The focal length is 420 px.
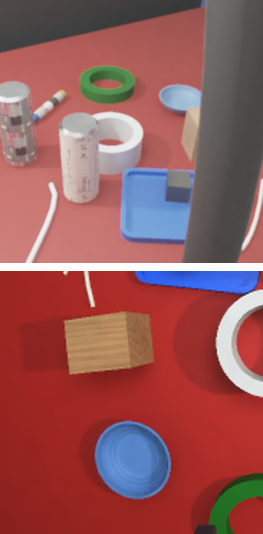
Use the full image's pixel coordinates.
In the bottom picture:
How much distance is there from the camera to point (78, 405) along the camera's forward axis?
0.51 m

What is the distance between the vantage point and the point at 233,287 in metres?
0.41

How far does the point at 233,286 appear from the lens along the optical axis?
42.3 cm

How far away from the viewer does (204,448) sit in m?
0.47

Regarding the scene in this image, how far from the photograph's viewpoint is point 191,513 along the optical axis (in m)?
0.48

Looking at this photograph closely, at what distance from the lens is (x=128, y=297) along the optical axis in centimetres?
46.9

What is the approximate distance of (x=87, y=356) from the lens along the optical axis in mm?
414

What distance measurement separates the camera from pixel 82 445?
0.52m

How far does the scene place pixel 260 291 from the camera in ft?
1.22
